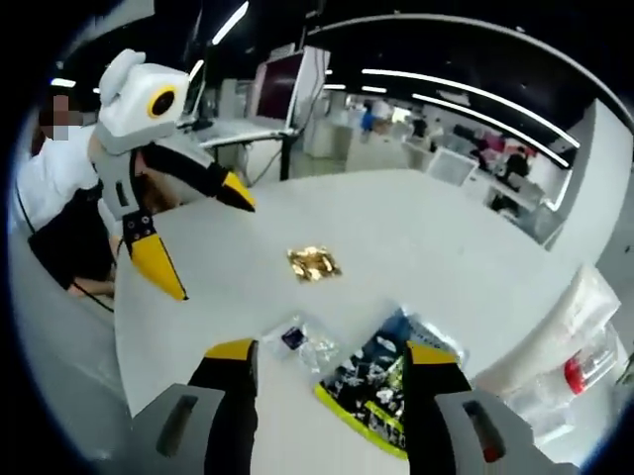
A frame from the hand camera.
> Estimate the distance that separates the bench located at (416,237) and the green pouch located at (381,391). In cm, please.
31.6 centimetres
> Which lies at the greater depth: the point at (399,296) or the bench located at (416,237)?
The bench located at (416,237)
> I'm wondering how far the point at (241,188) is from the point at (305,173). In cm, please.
250.3 centimetres
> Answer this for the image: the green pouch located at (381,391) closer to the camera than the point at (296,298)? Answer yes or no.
Yes
